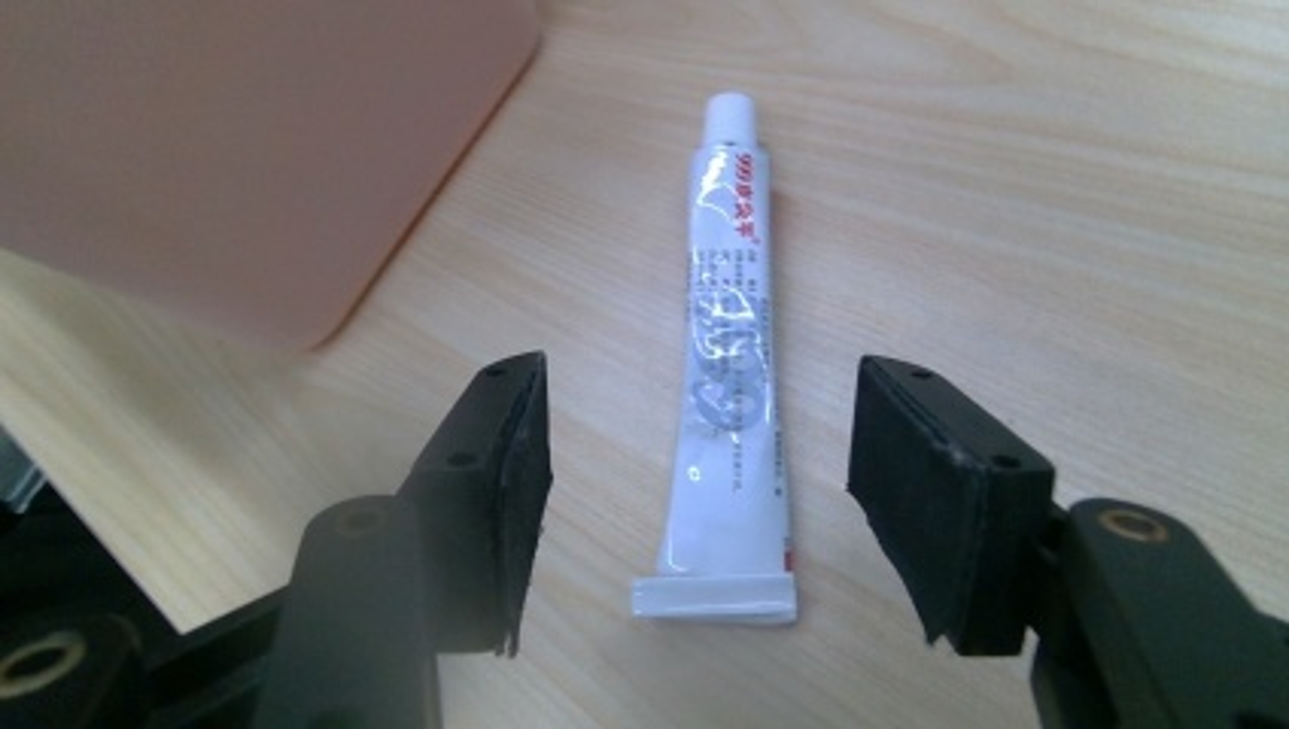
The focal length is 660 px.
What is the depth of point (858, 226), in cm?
16.7
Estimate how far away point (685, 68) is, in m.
0.202
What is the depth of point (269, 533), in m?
0.189
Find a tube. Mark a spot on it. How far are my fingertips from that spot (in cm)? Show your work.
Where the fingertips would meet: at (695, 402), depth ≈ 11.2 cm
Tube: at (731, 378), depth ≈ 15.0 cm
Forward = object depth - fingertip depth = 15.0 - 11.2 = 3.8 cm
Right of the fingertips ≈ 1.1 cm
Down from the fingertips ≈ -0.3 cm
Straight-line distance = √(forward² + right² + down²) = √(3.8² + 1.1² + (-0.3)²) = 4.0 cm
